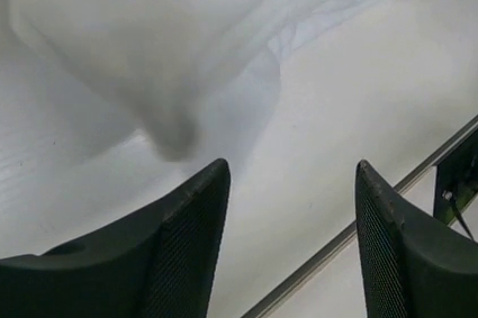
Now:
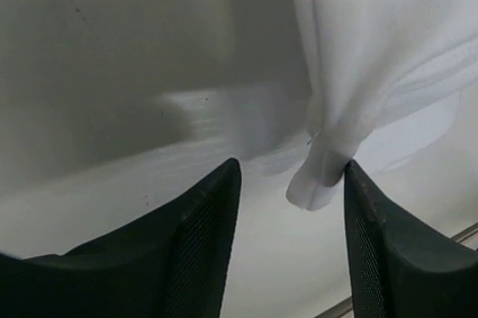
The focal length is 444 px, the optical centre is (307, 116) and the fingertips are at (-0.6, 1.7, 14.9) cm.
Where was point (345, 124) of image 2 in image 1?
[152, 125]
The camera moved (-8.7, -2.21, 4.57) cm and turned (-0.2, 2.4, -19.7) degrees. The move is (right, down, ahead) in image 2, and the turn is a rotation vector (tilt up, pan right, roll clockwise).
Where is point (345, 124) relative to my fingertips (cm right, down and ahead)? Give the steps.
In image 1: (152, 125)
Lens distortion: small
Corrected for the turn = (152, 125) rotated by (0.2, -2.4, 19.7) degrees = (138, 67)
Shift in x = 138 - 345 = -207 px
Pixels from centre = 138 - 307 = -169 px
Depth = (focal length · move right - pixels from centre · move ahead) / shift = (444 · (-8.7) - (-169) · 4.57) / (-207) = (-3862.8 - (-772.33)) / (-207) = -3090.47 / (-207) = 14.9 cm
Right of the camera = (x - centre x) · depth / focal length = (345 - 307) · 14.9 / 444 = 1.3 cm
Down from the camera = (y - centre y) · depth / focal length = (124 - 116) · 14.9 / 444 = 0.3 cm
Offset = (right, down, depth) - fingertips = (1.3, 0.3, 14.9) - (-0.6, 1.7, 14.9) = (1.9, -1.4, 0.0) cm
Between the fingers? maybe
